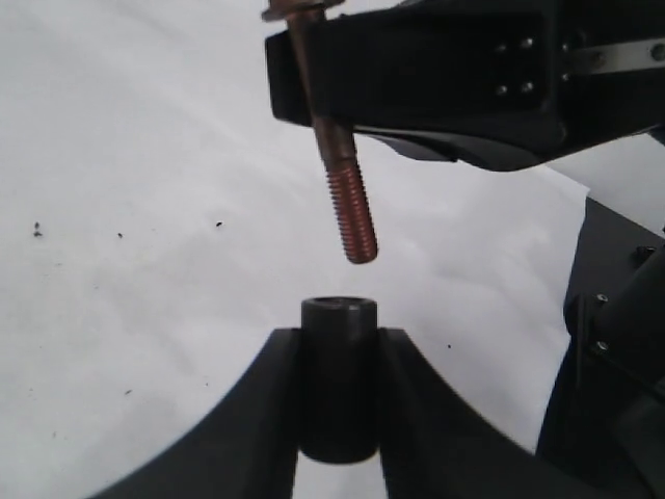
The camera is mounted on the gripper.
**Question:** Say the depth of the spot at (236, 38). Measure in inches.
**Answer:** 24.2 inches

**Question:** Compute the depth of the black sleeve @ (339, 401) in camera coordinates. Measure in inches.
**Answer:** 4.1 inches

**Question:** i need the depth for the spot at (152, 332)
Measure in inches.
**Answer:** 10.3 inches

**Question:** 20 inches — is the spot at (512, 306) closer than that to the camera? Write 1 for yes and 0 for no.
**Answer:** 1

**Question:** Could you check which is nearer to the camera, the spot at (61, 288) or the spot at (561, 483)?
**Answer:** the spot at (561, 483)

